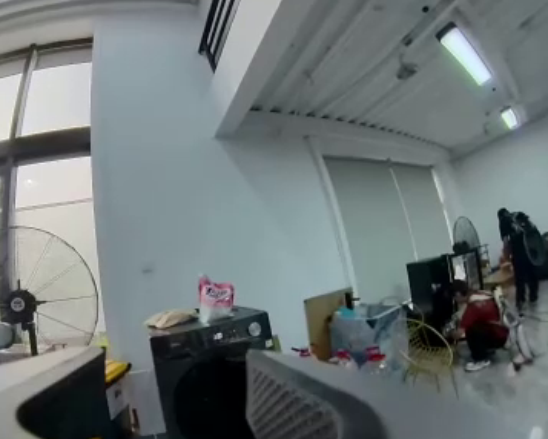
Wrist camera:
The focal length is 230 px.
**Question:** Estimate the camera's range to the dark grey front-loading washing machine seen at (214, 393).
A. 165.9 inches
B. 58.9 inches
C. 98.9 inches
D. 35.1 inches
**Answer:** D

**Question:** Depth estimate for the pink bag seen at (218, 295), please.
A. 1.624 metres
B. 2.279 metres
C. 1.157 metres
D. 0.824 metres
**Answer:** C

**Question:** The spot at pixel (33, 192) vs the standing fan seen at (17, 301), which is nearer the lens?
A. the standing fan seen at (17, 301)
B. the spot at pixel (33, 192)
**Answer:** A

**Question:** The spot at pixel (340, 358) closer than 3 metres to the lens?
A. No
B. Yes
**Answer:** B

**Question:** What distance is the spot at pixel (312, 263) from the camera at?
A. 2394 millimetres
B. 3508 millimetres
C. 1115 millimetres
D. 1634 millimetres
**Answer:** A

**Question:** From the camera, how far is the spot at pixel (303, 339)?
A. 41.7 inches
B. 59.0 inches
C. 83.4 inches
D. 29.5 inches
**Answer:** C

